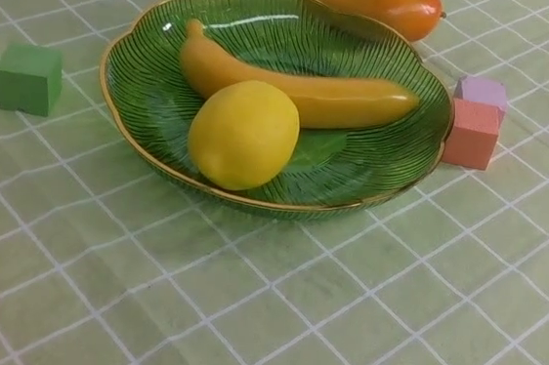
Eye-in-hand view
1. Looking at the lemon, how wide is it (centimeters)?
About 6.6 cm, judging by the image.
2. How far back from the lens is the green block (centimeters)?
59.7 cm, roughly.
3. Quick one: depth of the lemon (centimeters)?
Close to 55.1 cm.
